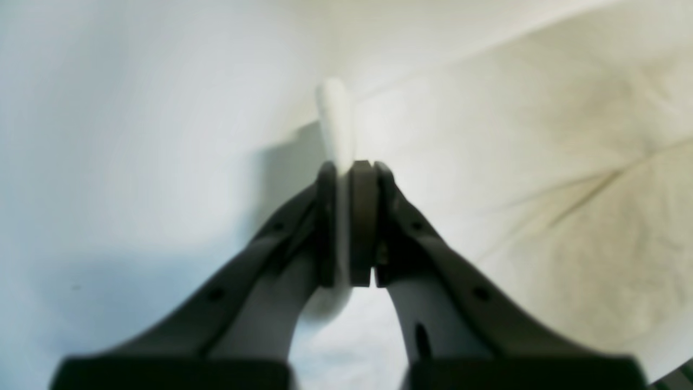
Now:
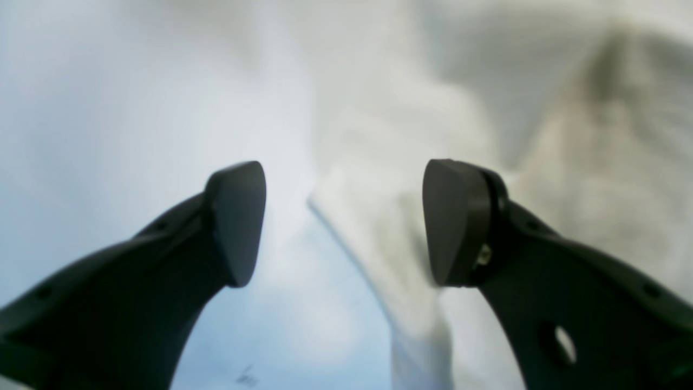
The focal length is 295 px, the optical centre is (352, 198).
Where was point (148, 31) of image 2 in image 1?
[323, 32]
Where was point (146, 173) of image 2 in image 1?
[251, 156]
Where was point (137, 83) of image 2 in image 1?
[286, 71]
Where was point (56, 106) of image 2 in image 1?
[179, 54]
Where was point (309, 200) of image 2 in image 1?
hidden
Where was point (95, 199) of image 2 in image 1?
[177, 159]
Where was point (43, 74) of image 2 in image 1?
[180, 18]
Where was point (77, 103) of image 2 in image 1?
[206, 62]
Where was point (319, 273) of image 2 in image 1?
[386, 306]
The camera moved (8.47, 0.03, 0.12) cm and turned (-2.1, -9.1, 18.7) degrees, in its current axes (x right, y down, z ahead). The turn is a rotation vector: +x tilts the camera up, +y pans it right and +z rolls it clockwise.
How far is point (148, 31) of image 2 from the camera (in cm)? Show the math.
In image 1: (323, 32)
Lens distortion: small
Without the rotation = (323, 32) rotated by (2.1, 9.1, -18.7) degrees = (315, 31)
Disparity in x = 315 − 148 = 167 px
Pixels from centre = 315 − 352 = -37 px
Depth = (focal length × move right − pixels from centre × move ahead) ÷ disparity = (295 × 8.47 − (-37) × 0.12) ÷ 167 = (2498.65 − (-4.44)) ÷ 167 = 2503.09 ÷ 167 = 15.0 cm
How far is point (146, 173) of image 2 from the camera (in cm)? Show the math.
In image 1: (251, 156)
Lens distortion: small
Without the rotation = (251, 156) rotated by (2.1, 9.1, -18.7) degrees = (291, 173)
Disparity in x = 291 − 146 = 145 px
Pixels from centre = 291 − 352 = -61 px
Depth = (focal length × move right − pixels from centre × move ahead) ÷ disparity = (295 × 8.47 − (-61) × 0.12) ÷ 145 = (2498.65 − (-7.32)) ÷ 145 = 2505.97 ÷ 145 = 17.3 cm
